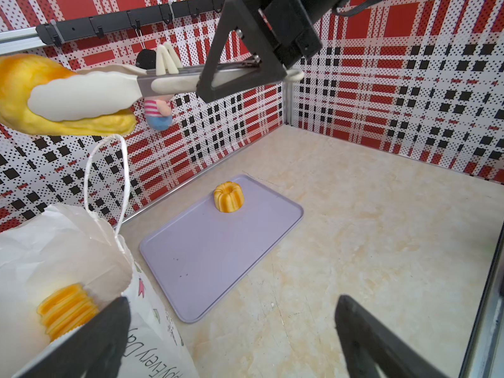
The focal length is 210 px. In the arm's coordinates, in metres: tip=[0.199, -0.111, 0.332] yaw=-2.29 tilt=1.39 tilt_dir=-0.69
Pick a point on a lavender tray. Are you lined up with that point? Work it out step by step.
Lavender tray: at (203, 251)
Going straight down, the gripper lands: below the image
Gap right in the image ≈ -0.118 m
Gap up in the image ≈ 0.278 m
Image right, in the arm's axes = (cos(yaw), sin(yaw)) = (cos(-2.29), sin(-2.29)) = (-0.659, -0.752)
Image up, in the arm's axes = (-sin(yaw), cos(yaw)) = (0.752, -0.659)
Move = gap right × image right + gap up × image up = -0.118 × (-0.659, -0.752) + 0.278 × (0.752, -0.659) = (0.287, -0.094) m
Goal = tip + move = (0.199, -0.111) + (0.287, -0.094) = (0.486, -0.205) m
Distance to move = √(0.287² + (-0.094)²) = 0.302 m
Lined up (within 0.02 m)? 0.302 ≥ 0.02, so no
